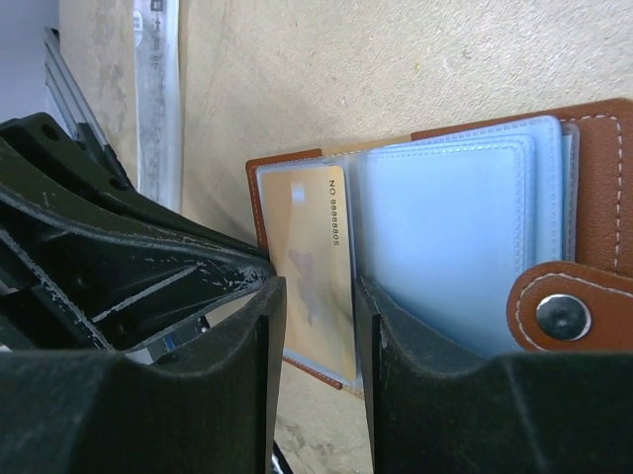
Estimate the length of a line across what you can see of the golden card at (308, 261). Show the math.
Actual size ~ 9.2 cm
Opposite edges: (302, 167), (317, 371)
Apparent size = sqrt((317 - 302)**2 + (371 - 167)**2) = 205 px
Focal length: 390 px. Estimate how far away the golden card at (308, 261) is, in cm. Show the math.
Distance = focal length * actual size / apparent size = 390 * 9.2 / 205 = 17.5 cm
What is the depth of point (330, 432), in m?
0.188
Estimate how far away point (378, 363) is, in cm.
8.1
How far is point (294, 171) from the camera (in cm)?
15.8
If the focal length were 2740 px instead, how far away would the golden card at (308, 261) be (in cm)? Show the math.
Distance = focal length * actual size / apparent size = 2740 * 9.2 / 205 = 123.0 cm
